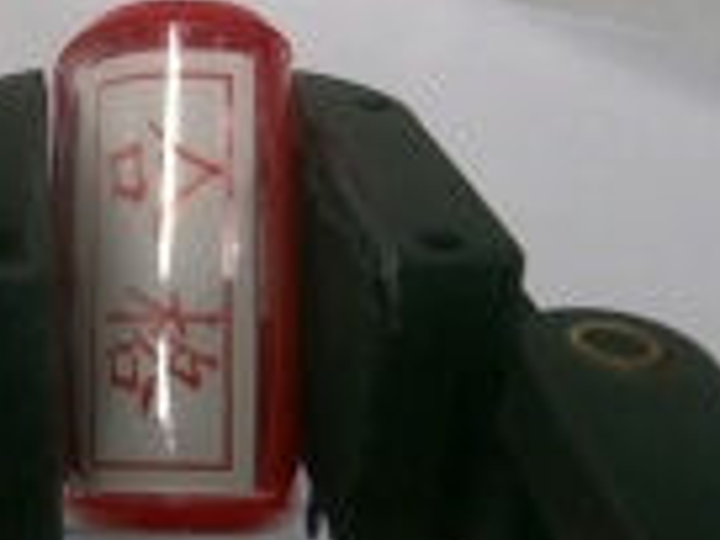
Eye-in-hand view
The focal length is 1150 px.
quick check: point (352, 330) or point (706, 537) closer to cam? Answer: point (706, 537)
quick check: point (685, 389) or point (357, 140) closer to cam? Answer: point (685, 389)
quick check: point (256, 426) or point (558, 39) closer to cam? Answer: point (256, 426)
Calculate the distance from point (558, 39) to point (352, 330). I need it in centimetres. No need to be exact. Leave out the unit. Answer: 7
Based on this photo, what's the distance between point (685, 389) and point (256, 426)? I need it in centimetres. No need to be exact. Leave out the unit. Answer: 4
